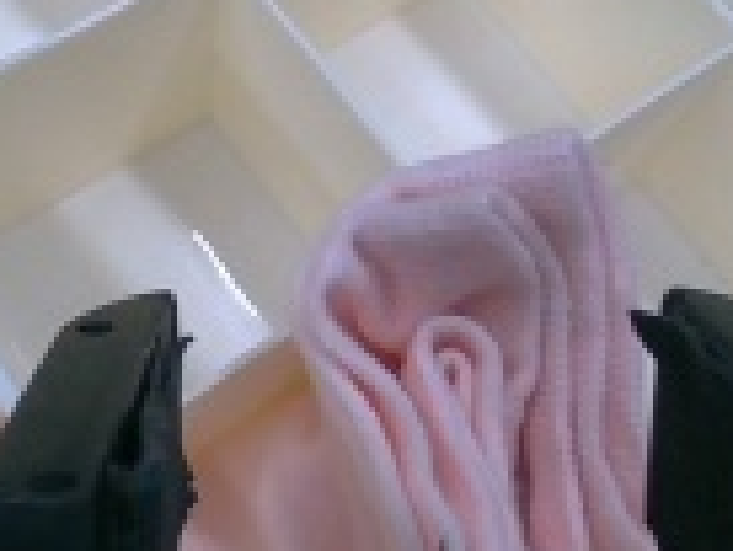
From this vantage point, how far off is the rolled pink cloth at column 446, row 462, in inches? 5.5 in
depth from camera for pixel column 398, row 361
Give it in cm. 14.7 cm
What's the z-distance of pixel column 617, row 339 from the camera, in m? 0.149 m
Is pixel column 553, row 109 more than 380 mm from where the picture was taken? Nope
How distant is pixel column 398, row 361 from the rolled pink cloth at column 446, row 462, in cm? 1.4 cm
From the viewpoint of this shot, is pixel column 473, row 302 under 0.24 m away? Yep
